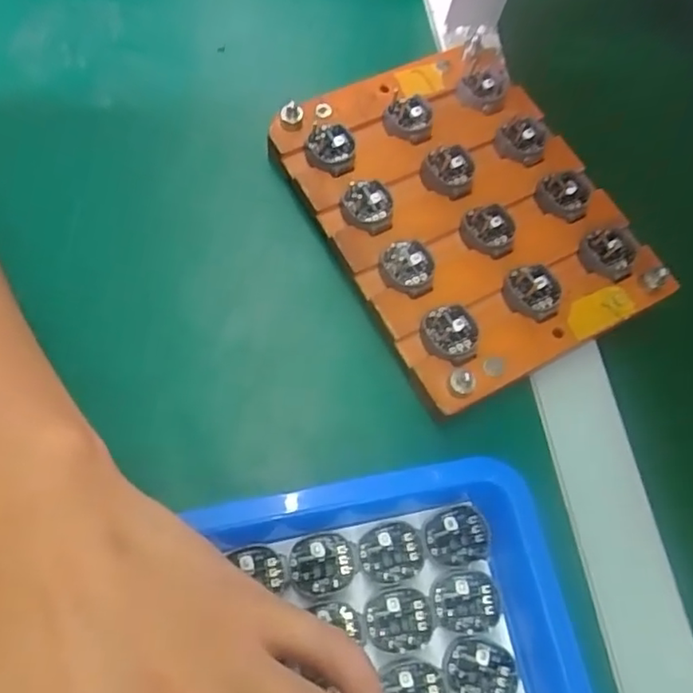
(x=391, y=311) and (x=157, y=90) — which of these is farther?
(x=157, y=90)

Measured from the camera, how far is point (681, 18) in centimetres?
44.8

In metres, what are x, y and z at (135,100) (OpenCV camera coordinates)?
(-0.120, -0.140, 0.351)

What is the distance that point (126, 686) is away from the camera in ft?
0.572

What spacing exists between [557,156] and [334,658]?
0.277 m

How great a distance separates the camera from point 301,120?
33.2cm

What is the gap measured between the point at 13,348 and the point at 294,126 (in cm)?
18.3

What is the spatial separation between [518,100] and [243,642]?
1.017 feet

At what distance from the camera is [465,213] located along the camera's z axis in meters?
0.328

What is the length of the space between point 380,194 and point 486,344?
0.309 ft

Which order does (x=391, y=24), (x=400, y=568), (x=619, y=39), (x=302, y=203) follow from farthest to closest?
(x=619, y=39) → (x=391, y=24) → (x=302, y=203) → (x=400, y=568)

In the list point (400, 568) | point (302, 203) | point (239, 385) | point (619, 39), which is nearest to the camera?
point (400, 568)

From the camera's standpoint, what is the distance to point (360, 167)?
1.103 feet

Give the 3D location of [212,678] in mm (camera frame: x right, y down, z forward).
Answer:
(-39, 97, 183)

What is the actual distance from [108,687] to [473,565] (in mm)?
148

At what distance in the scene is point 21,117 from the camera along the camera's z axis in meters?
0.342

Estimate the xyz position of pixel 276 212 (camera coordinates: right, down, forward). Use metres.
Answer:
(-0.037, -0.071, 0.329)

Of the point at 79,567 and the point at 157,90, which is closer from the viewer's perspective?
the point at 79,567

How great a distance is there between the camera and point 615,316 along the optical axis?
31.3 cm

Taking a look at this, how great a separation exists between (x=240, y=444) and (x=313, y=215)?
0.123 m

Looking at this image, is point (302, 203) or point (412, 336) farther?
point (302, 203)

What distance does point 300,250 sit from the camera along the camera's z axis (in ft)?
1.049

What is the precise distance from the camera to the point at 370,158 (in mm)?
337
